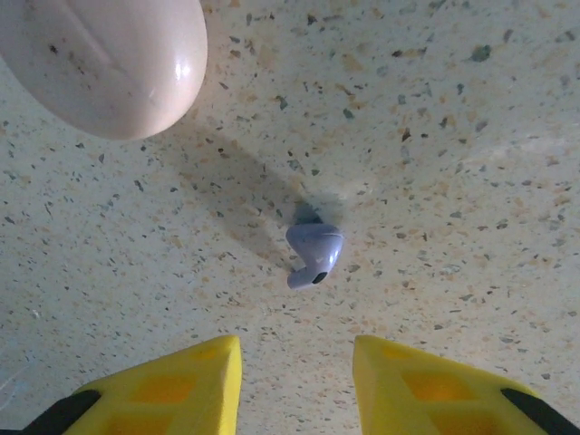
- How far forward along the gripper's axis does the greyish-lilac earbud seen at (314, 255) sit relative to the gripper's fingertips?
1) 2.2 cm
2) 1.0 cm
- 1) 2.2 cm
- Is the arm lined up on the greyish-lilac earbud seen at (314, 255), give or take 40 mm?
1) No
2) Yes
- 2) Yes
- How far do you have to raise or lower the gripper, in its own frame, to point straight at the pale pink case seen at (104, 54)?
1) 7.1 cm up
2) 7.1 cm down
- 1) 7.1 cm up
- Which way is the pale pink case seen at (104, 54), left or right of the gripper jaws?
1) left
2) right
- 1) left
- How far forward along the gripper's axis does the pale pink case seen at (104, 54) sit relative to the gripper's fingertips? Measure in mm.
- 11 mm.
